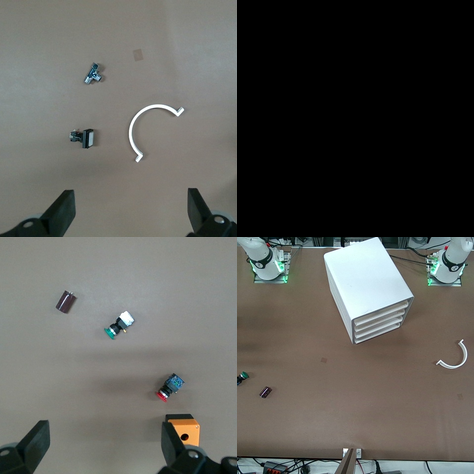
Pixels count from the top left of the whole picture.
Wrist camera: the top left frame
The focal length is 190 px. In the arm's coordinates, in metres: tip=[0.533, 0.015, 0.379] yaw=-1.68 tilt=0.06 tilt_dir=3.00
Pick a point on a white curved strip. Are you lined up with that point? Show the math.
White curved strip: pixel (131, 129)
Going straight down, the gripper lands at: (141, 122)
Gap right in the picture ≈ -0.026 m
Gap up in the picture ≈ -0.017 m
Picture right, in the arm's axes = (cos(yaw), sin(yaw)) = (cos(-1.68), sin(-1.68)) = (-0.109, -0.994)
Picture up, in the arm's axes = (-sin(yaw), cos(yaw)) = (0.994, -0.109)
Move = gap right · picture right + gap up · picture up = -0.026 · (-0.109, -0.994) + (-0.017) · (0.994, -0.109) = (-0.014, 0.028) m
Goal = tip + move = (0.533, 0.015) + (-0.014, 0.028) = (0.519, 0.043) m
Distance to move = √((-0.014)² + 0.028²) = 0.031 m
Lined up (within 0.02 m)? 0.031 ≥ 0.02, so no
